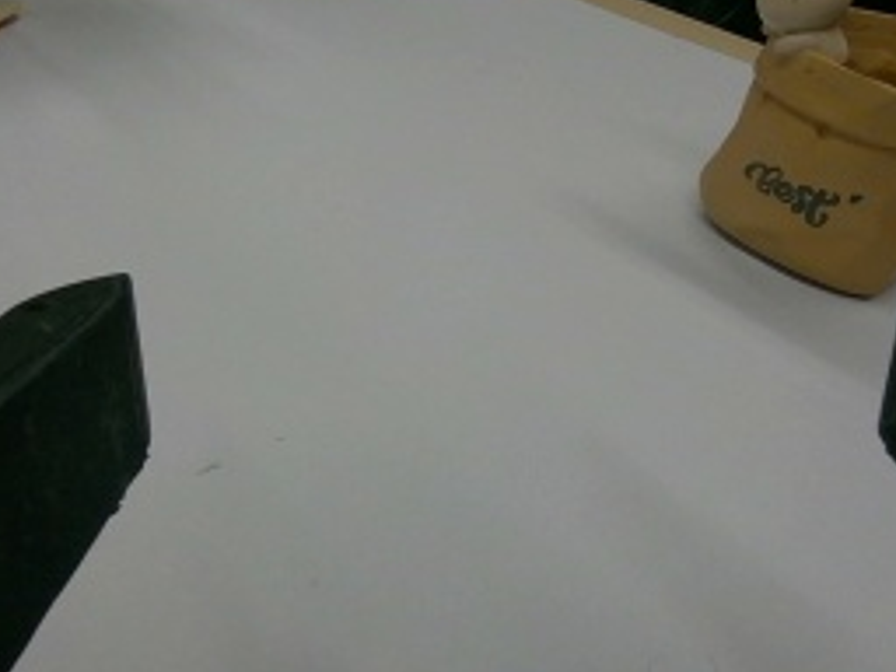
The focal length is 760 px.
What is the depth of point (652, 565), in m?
0.177
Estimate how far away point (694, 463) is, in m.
0.201
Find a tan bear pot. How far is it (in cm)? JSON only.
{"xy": [862, 141], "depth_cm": 23.4}
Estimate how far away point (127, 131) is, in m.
0.325
